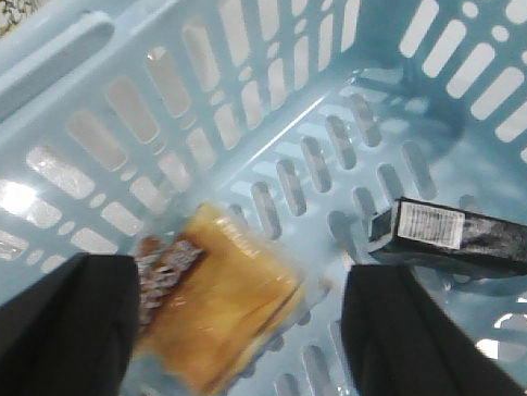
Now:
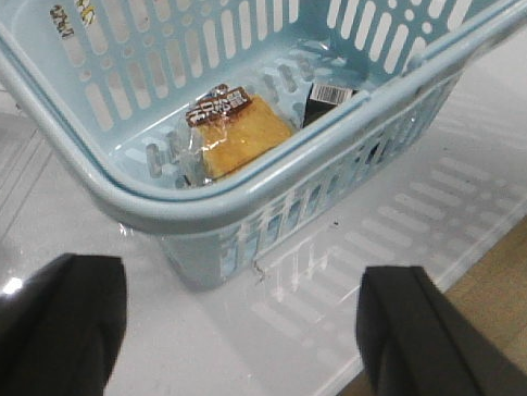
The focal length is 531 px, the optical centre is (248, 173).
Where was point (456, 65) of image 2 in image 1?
out of view
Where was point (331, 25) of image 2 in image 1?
[408, 54]
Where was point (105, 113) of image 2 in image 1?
hidden
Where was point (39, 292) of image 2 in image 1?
on the gripper
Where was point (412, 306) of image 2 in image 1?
on the gripper
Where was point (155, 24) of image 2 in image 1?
[136, 148]
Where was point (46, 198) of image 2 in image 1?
hidden
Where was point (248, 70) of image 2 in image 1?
[281, 130]
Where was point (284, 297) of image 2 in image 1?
out of view
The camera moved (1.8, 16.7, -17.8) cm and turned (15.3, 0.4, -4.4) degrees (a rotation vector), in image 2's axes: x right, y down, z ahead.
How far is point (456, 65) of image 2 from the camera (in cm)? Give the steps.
Match in image 1: out of view, so can't triangulate
Estimated depth: about 29.1 cm
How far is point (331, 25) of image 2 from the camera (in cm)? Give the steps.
Match in image 1: (408, 54)
Lens distortion: small
Corrected for the turn = (408, 54) rotated by (-15.3, -0.4, 4.4) degrees = (404, 210)
Shift in y = 210 - 25 = 185 px
Pixels from centre = 210 - 173 = 37 px
Depth = (focal length * move down - pixels from centre * move ahead) / shift = (531 * 16.7 - 37 * (-17.8)) / 185 = (8867.7 - (-658.6)) / 185 = 9526.3 / 185 = 51.5 cm
